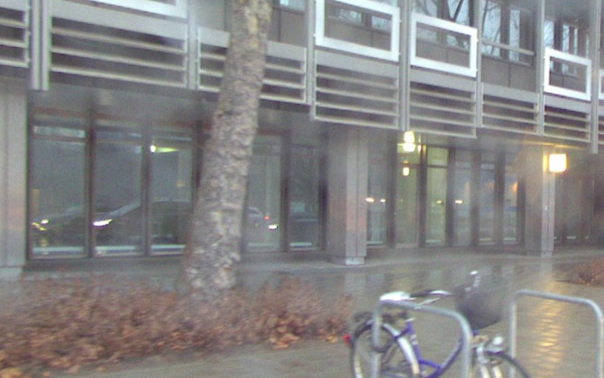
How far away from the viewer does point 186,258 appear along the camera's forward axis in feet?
29.4

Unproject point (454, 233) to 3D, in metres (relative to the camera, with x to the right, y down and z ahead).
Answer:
(5.18, 1.44, 25.44)

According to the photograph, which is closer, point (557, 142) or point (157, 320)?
point (157, 320)

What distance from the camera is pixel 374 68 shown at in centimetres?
1574

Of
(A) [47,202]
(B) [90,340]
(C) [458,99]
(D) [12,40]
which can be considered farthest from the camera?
(A) [47,202]

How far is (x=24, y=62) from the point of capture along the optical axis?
11.6 m

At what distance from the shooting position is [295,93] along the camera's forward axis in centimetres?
1569

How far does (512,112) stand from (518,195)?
26.1ft

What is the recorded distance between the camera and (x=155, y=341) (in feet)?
23.3

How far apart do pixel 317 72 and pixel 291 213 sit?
542cm

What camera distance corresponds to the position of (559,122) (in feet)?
64.5

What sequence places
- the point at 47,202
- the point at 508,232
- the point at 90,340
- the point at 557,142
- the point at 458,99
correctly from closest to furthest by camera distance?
1. the point at 90,340
2. the point at 458,99
3. the point at 557,142
4. the point at 508,232
5. the point at 47,202

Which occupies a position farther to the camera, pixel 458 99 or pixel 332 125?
pixel 458 99

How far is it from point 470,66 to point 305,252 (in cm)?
588

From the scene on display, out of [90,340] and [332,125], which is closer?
[90,340]

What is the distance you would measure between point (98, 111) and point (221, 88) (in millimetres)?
8409

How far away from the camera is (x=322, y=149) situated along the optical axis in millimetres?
20393

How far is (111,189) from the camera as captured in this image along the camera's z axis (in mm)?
27975

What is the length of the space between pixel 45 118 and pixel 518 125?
1115cm

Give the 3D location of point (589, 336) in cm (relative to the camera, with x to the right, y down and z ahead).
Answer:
(341, 169, 869)

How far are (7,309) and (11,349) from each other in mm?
1168

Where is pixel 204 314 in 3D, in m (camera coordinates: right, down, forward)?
(-0.94, 1.19, 7.62)

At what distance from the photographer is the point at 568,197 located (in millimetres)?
29548
